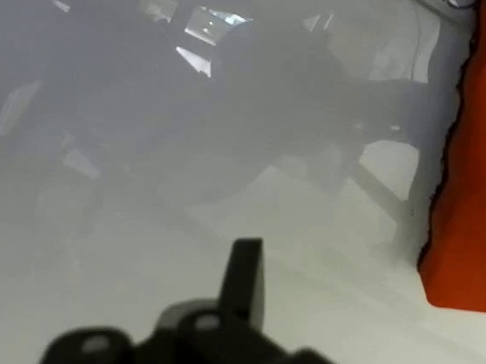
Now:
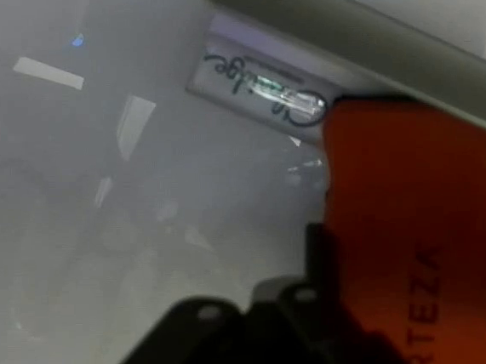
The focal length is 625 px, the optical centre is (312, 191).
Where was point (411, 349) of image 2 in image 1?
out of view
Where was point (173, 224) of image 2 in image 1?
[317, 85]
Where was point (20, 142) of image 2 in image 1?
out of view
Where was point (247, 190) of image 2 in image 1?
[388, 61]
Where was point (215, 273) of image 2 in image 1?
[344, 133]
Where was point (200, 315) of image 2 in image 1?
on the gripper
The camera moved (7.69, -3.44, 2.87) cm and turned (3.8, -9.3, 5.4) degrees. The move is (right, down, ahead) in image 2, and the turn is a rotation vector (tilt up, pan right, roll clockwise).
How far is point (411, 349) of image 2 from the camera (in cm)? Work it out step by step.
Match in image 1: out of view, so can't triangulate
Estimated depth ~ 15.9 cm
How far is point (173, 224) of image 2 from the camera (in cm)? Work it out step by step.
Match in image 1: (317, 85)
Lens distortion: small
Corrected for the turn = (317, 85) rotated by (-3.8, 9.3, -5.4) degrees = (411, 121)
Shift in x = 411 - 173 = 238 px
Pixels from centre = 411 - 312 = 99 px
Depth = (focal length * move right - pixels from centre * move ahead) / shift = (625 * 7.69 - 99 * 2.87) / 238 = (4806.25 - 284.13) / 238 = 4522.12 / 238 = 19.0 cm
